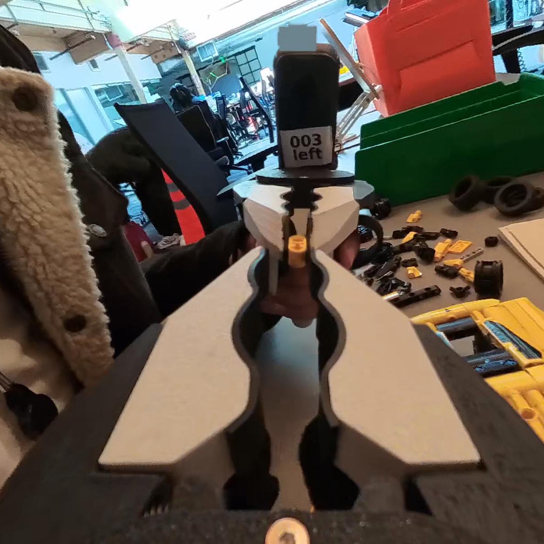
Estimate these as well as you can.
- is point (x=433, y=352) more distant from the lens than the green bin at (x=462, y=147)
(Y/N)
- N
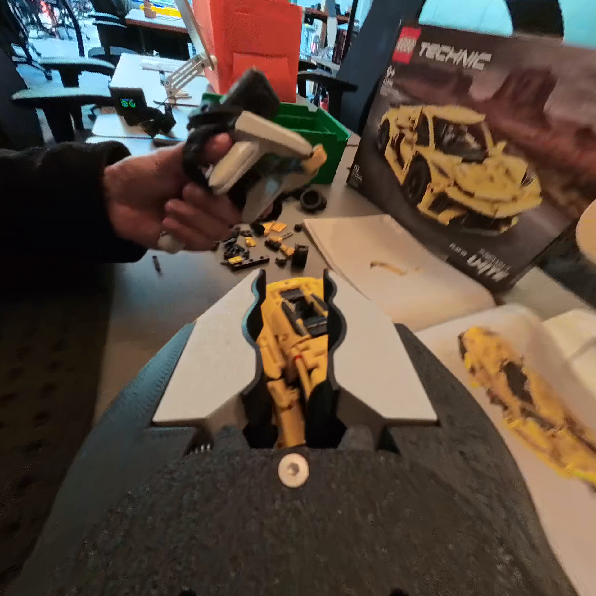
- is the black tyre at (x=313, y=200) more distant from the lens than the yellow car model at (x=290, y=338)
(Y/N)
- Y
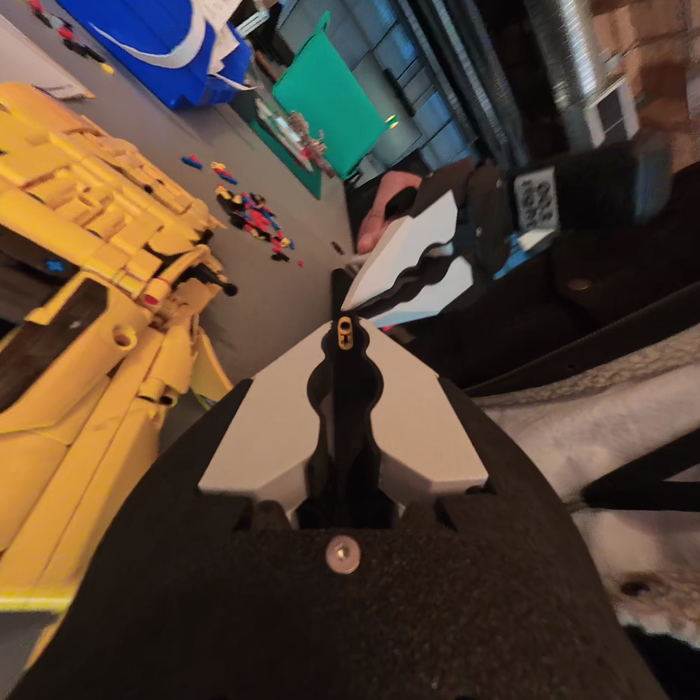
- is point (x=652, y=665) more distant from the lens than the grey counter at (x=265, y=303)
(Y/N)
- N
